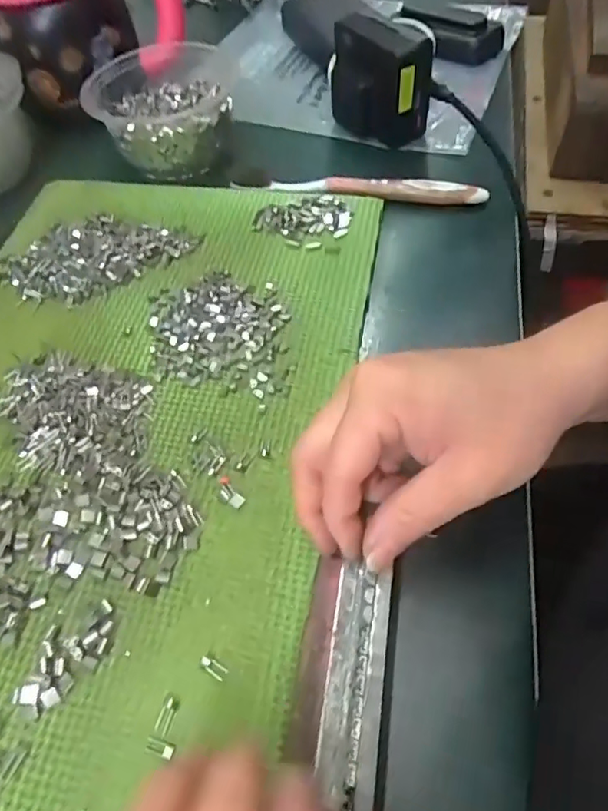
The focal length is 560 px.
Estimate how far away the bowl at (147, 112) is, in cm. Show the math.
Opposite edges: (80, 103), (232, 103)
Real size across the line of sight ≈ 11.7 cm
Apparent size = 232 − 80 = 152 px
Distance = focal length × real size ÷ apparent size = 560 × 11.7 ÷ 152 = 43.1 cm
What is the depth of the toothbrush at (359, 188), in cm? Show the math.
Opposite edges: (230, 185), (489, 195)
Real size across the line of sight ≈ 18.6 cm
Apparent size = √((489 − 230)² + (195 − 185)²) = 259 px
Distance = focal length × real size ÷ apparent size = 560 × 18.6 ÷ 259 = 40.2 cm
